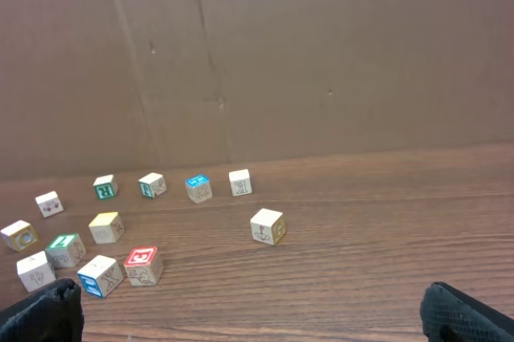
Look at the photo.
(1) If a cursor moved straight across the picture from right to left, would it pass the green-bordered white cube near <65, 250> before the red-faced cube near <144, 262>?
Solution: no
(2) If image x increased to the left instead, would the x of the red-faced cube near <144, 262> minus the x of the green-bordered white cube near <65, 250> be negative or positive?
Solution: negative
